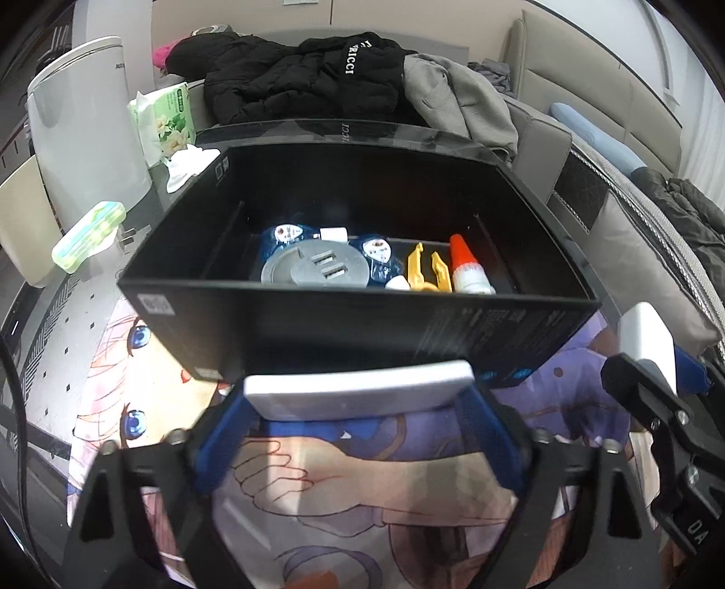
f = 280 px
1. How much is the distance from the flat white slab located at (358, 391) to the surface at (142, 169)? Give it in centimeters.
36.8 centimeters
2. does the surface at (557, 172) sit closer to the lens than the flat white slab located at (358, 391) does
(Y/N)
N
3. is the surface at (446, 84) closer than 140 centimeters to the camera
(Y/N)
Y
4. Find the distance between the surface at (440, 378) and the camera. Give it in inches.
3.8 inches
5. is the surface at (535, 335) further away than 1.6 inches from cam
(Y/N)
Y
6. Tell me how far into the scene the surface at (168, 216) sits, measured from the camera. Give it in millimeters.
90 millimeters
